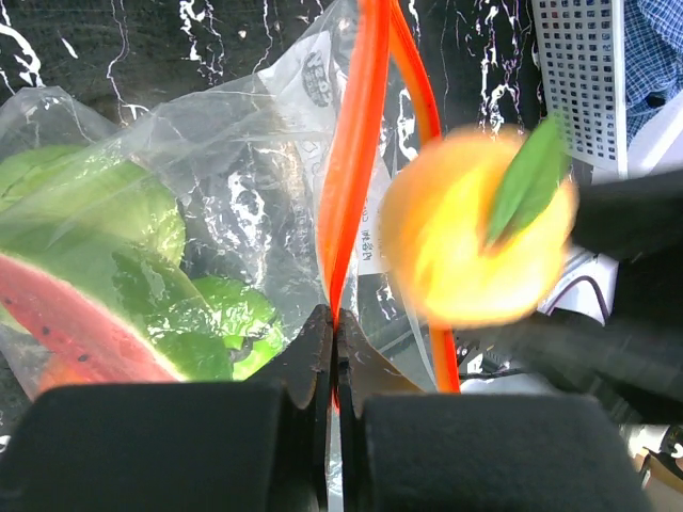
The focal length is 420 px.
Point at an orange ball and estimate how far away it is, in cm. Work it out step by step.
Position in the image: (461, 283)
Edges: (404, 169), (548, 292)
Apparent size = sqrt((548 - 404)**2 + (292 - 169)**2) = 189 px
Real size ~ 7.1 cm
Distance = focal length * real size / apparent size = 420 * 7.1 / 189 = 15.8 cm
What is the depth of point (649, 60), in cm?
38.5
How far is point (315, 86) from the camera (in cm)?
31.6
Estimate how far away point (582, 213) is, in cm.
18.8
